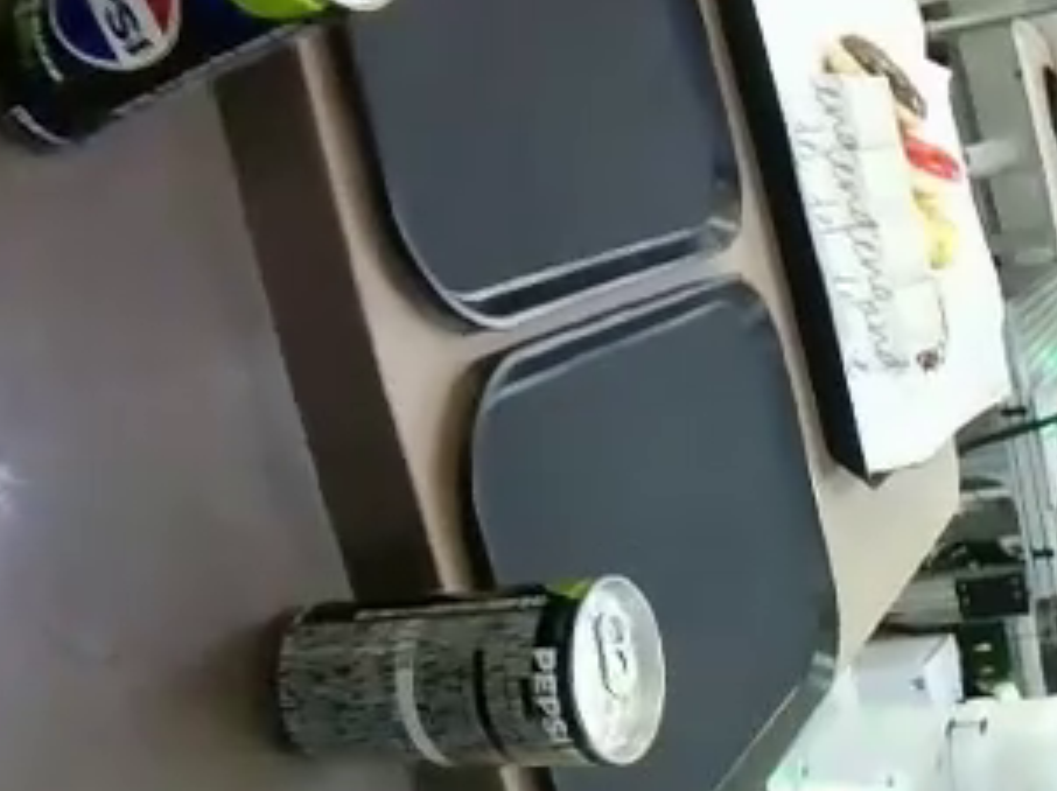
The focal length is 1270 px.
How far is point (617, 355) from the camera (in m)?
0.61
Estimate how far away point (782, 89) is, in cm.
76.9
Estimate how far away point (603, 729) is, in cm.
33.9
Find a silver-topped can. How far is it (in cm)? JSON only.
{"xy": [540, 673], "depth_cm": 33.0}
